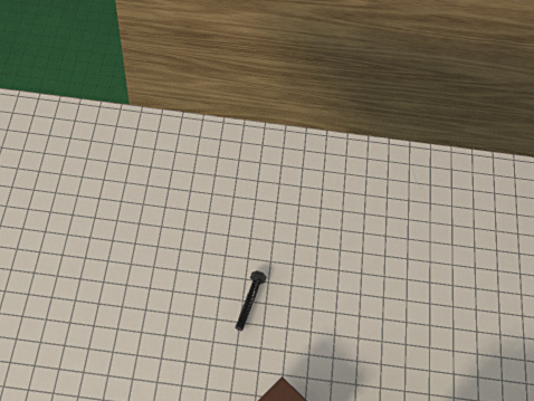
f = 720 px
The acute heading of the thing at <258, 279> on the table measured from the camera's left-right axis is 72°.
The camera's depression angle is 60°.
